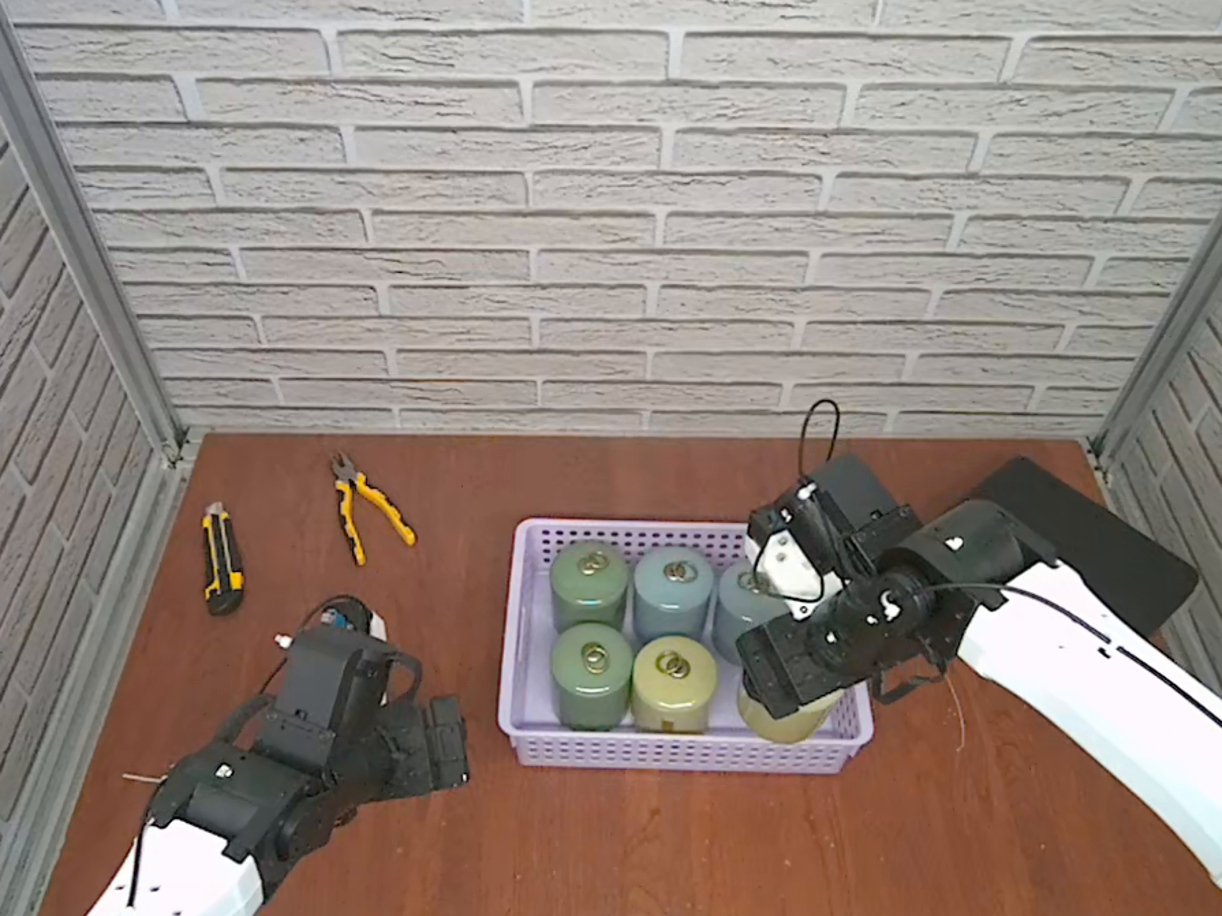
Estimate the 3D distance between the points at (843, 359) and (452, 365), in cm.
46.7
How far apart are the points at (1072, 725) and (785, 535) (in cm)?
20.6
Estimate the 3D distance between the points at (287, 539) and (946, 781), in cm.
74.7
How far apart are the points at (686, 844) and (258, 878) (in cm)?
47.2
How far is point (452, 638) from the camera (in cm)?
104.7
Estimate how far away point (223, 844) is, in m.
0.52
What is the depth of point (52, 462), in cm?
100.5
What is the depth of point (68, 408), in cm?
104.3
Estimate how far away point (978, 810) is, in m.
0.94
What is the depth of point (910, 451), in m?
1.23
